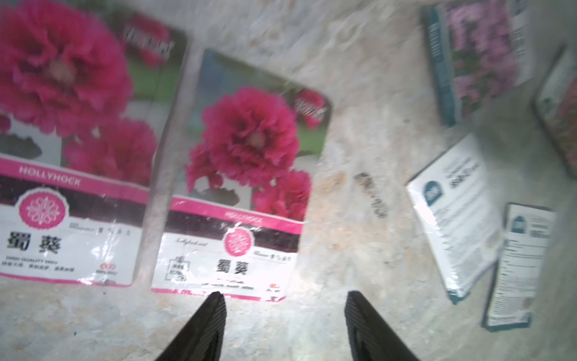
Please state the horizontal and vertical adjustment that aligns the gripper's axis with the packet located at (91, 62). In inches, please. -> Left by 4.8 inches and up by 3.7 inches.
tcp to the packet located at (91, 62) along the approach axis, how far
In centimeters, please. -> Approx. 8.4 centimeters.
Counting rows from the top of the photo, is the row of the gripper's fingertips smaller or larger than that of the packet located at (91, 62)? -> Larger.
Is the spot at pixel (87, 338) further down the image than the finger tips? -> Yes.
